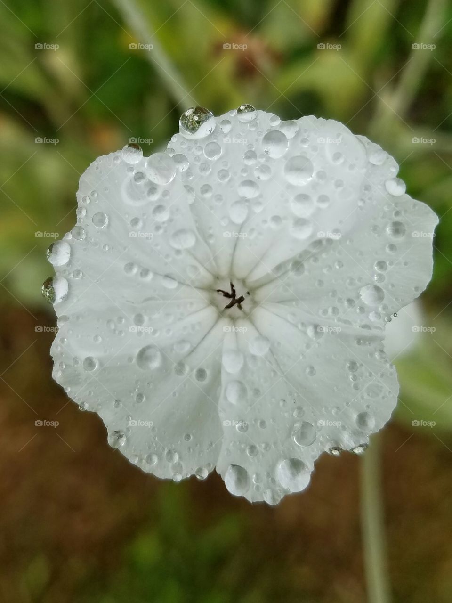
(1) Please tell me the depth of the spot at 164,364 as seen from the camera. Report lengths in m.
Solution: ~0.058 m.
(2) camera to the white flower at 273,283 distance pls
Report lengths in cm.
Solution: ~6.1 cm.
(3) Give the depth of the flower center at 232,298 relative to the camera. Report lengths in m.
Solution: ~0.062 m.
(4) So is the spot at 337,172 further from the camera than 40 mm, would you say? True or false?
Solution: True.
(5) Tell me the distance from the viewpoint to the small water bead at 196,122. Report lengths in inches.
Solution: ~2.2 in.
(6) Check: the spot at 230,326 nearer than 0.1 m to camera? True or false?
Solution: True.
